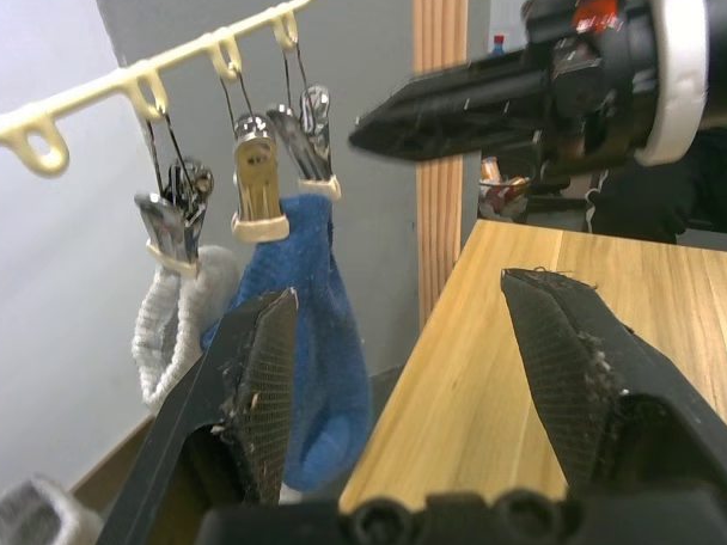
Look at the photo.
<question>Determine whether the surface at (453, 441) is located at a distance greater than 62 cm from the camera. Return a boolean.</question>
<answer>false</answer>
<question>Determine whether the surface at (421, 481) is located at a distance greater than 61 cm from the camera. Return a boolean.</question>
<answer>false</answer>
<question>Determine whether the surface at (278, 354) is located at a distance greater than 4 cm from the camera. Return a boolean.</question>
<answer>true</answer>
<question>Determine whether the surface at (95, 93) is located at a distance greater than 8 cm from the camera. Return a boolean.</question>
<answer>true</answer>
<question>Determine whether the surface at (692, 351) is located at a distance greater than 80 cm from the camera. Return a boolean.</question>
<answer>false</answer>
<question>Determine whether the surface at (177, 422) is located at a distance greater than 10 cm from the camera. Return a boolean.</question>
<answer>false</answer>
<question>Please determine how far apart the surface at (453, 441) and the surface at (421, 481) are. Give it in cm.</question>
<answer>3.7 cm</answer>
